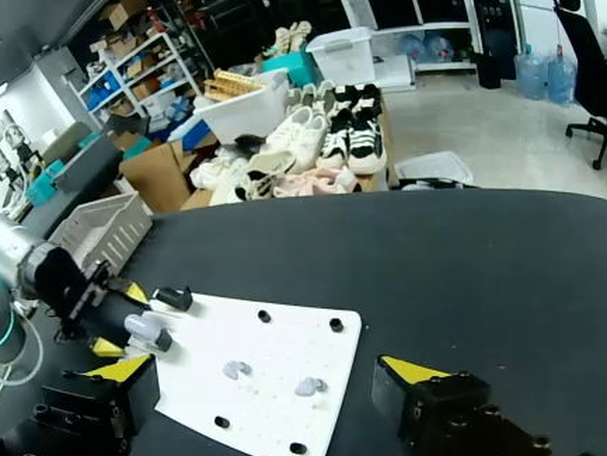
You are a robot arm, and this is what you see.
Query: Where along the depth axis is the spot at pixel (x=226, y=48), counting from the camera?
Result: Depth: 324 centimetres.
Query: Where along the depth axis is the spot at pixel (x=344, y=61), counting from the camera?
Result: Depth: 119 centimetres.
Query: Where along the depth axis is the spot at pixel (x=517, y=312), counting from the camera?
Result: Depth: 22 centimetres.
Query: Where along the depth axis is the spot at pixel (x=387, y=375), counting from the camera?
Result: Depth: 9 centimetres.
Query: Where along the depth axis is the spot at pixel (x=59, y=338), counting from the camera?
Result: Depth: 25 centimetres.
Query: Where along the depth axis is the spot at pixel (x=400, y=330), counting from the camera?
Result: Depth: 26 centimetres.
